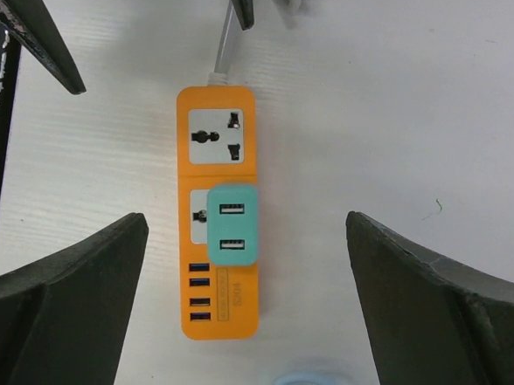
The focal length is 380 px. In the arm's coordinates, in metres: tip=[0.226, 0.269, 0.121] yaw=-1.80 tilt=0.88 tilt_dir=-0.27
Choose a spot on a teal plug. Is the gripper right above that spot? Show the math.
Teal plug: pixel (232, 197)
Going straight down, the gripper lands at: (240, 209)
Error right in the picture: about -0.005 m
Error up in the picture: about 0.006 m
Picture right, in the arm's axes = (cos(yaw), sin(yaw)) = (cos(-1.80), sin(-1.80)) = (-0.227, -0.974)
Picture up, in the arm's axes = (-sin(yaw), cos(yaw)) = (0.974, -0.227)
Move = error right * picture right + error up * picture up = -0.005 * (-0.227, -0.974) + 0.006 * (0.974, -0.227) = (0.007, 0.004) m
Target = tip + move = (0.226, 0.269) + (0.007, 0.004) = (0.233, 0.273) m
Length of the move = sqrt(0.007^2 + 0.004^2) = 0.008 m
Lined up (within 0.02 m)? 0.008 < 0.02, so yes
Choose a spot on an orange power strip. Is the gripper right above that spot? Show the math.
Orange power strip: pixel (218, 151)
Going straight down, the gripper lands at: (240, 209)
Error right in the picture: about -0.013 m
Error up in the picture: about 0.032 m
Picture right, in the arm's axes = (cos(yaw), sin(yaw)) = (cos(-1.80), sin(-1.80)) = (-0.227, -0.974)
Picture up, in the arm's axes = (-sin(yaw), cos(yaw)) = (0.974, -0.227)
Move = error right * picture right + error up * picture up = -0.013 * (-0.227, -0.974) + 0.032 * (0.974, -0.227) = (0.034, 0.005) m
Target = tip + move = (0.226, 0.269) + (0.034, 0.005) = (0.260, 0.274) m
Length of the move = sqrt(0.034^2 + 0.005^2) = 0.034 m
Lined up (within 0.02 m)? 0.034 >= 0.02, so no
